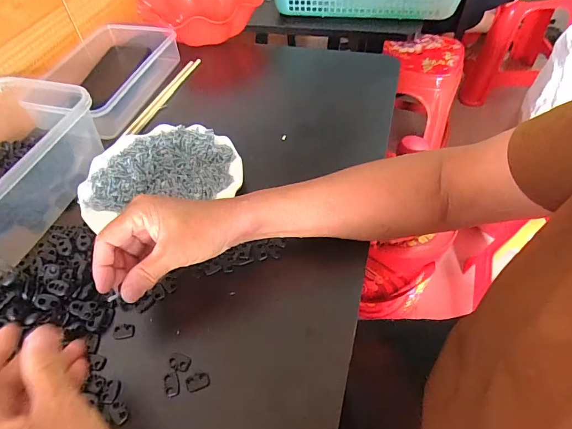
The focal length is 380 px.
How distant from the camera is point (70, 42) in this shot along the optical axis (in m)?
0.580

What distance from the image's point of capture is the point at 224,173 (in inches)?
17.07

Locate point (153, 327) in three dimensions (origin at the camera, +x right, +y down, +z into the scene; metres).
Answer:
(-0.125, 0.106, 0.346)

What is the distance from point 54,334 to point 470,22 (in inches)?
68.63

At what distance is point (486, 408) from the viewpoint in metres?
0.299

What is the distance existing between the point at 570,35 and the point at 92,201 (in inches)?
34.19

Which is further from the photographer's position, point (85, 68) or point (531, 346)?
point (85, 68)

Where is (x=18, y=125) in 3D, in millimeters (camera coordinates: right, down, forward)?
(-374, -123, 506)

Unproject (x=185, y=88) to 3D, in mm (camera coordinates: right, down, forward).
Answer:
(-164, -204, 602)

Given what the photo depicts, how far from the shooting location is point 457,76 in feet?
3.937

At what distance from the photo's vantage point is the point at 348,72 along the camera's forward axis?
0.599 m

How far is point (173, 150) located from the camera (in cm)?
45.1

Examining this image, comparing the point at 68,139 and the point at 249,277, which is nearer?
the point at 249,277

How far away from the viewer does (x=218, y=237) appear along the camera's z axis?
0.310 m

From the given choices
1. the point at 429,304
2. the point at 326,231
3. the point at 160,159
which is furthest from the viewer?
the point at 429,304

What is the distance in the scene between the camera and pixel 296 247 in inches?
15.30

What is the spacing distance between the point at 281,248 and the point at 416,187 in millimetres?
144

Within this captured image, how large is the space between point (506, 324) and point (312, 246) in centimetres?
17.7

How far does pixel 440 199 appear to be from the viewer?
1.167 feet

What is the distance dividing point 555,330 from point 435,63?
43.87 inches

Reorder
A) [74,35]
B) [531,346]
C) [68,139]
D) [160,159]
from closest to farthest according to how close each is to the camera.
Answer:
[531,346], [160,159], [68,139], [74,35]

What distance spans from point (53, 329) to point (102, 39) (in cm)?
57.7

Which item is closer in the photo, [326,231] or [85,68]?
[326,231]
